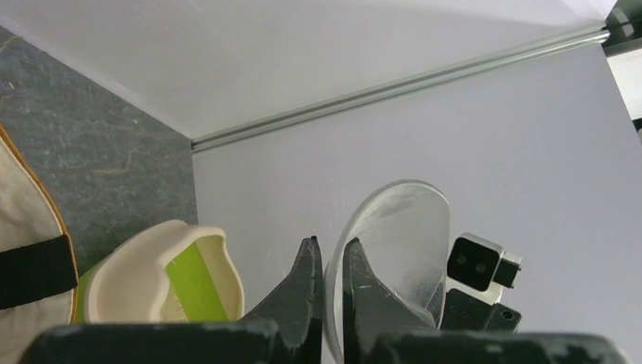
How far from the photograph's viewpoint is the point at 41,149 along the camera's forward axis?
1.895 ft

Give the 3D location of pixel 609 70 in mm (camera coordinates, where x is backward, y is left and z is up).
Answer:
(-802, -589, 227)

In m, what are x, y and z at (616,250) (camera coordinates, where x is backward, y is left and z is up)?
(-0.717, -0.550, -0.128)

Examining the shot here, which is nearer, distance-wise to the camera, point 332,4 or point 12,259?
point 12,259

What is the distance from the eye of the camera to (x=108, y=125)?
2.362 ft

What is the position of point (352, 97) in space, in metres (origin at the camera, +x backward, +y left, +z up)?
(-0.927, -0.073, 0.192)

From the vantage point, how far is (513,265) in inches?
13.56

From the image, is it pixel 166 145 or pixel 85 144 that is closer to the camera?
pixel 85 144

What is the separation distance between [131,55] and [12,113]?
0.682 ft

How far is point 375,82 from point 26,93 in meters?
0.625

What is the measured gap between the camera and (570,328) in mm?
707

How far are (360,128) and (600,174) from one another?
494mm

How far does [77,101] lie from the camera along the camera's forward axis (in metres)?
0.665

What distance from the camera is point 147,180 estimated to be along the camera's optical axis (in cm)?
78.7

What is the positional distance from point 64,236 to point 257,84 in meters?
0.634

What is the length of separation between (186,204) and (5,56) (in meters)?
0.418

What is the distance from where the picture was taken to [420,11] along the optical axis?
2.301 feet

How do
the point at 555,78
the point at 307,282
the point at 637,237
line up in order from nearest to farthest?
the point at 307,282, the point at 637,237, the point at 555,78

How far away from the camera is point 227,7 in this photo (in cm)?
63.0

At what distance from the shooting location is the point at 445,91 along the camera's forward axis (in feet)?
2.914

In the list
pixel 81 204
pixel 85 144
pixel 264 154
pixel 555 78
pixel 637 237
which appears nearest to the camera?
pixel 81 204

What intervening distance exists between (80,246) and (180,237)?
143 millimetres
